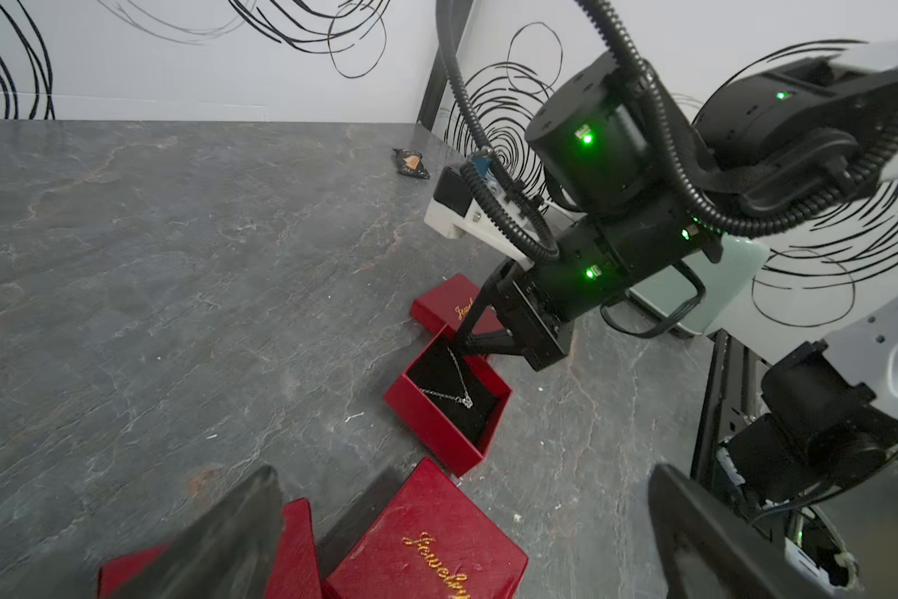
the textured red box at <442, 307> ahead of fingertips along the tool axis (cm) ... 26.8
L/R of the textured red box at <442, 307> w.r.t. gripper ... left
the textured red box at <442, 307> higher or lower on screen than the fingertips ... higher
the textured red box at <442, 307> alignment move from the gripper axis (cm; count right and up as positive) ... (-2.1, -12.5)
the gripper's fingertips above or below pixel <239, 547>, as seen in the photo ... above
